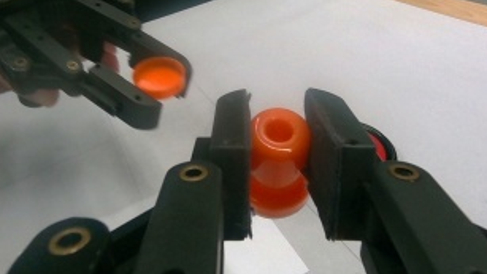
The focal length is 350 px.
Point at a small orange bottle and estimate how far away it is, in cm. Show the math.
Location: (281, 133)
Opposite edges: (280, 108), (280, 216)
Size in pixels = 216 - 108 = 108 px
Physical size ~ 3.0 cm
Depth = focal length * physical size / size in pixels = 350 * 3.0 / 108 = 9.7 cm
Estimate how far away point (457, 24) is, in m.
0.389
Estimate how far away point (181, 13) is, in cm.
53.0
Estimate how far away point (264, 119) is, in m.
0.095
